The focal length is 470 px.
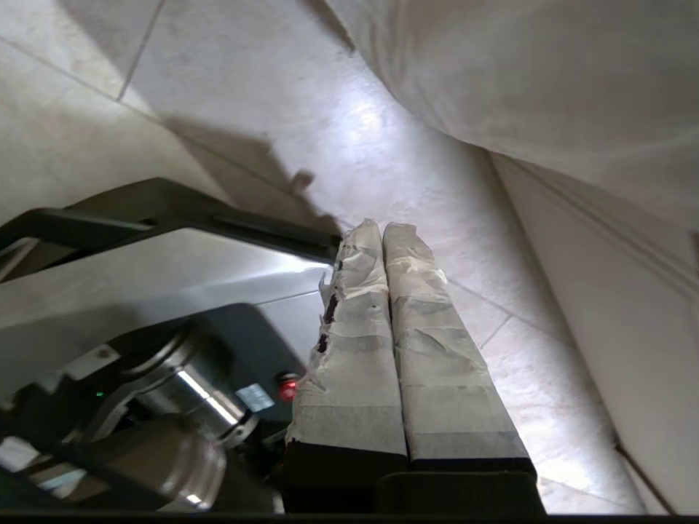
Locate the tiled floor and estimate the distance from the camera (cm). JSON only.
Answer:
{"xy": [22, 117], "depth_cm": 57.2}

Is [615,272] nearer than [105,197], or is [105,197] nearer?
[615,272]

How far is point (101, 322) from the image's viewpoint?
450mm

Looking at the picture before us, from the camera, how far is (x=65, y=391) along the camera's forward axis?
0.53 m

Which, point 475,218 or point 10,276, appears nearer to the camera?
point 10,276

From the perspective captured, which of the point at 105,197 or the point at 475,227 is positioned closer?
the point at 105,197

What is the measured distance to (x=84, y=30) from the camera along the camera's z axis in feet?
1.78

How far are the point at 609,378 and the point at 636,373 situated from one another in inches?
7.40

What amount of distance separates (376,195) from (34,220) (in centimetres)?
43.9

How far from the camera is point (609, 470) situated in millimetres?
1196

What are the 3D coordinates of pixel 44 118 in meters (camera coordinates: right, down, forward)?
(-0.377, -0.178, 0.578)

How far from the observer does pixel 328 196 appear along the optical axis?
0.70 metres

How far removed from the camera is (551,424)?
1052 mm

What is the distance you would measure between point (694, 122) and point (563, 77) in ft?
0.25

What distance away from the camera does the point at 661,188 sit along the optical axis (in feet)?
0.97

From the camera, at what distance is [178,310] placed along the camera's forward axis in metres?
0.46

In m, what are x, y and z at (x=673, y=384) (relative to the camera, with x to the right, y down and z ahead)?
(0.360, 0.137, 0.525)

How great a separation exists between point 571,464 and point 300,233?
3.416 ft
